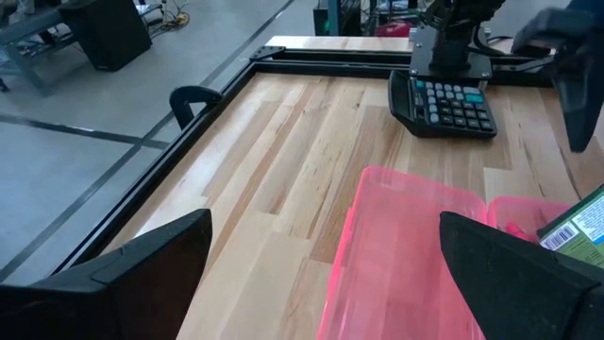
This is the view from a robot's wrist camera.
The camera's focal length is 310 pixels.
Figure out whether the black calculator lies left or right of the hand. -> Right
From the fingertips, how far forward (along the gripper axis) is the black calculator? Round it. -> Approx. 33 cm
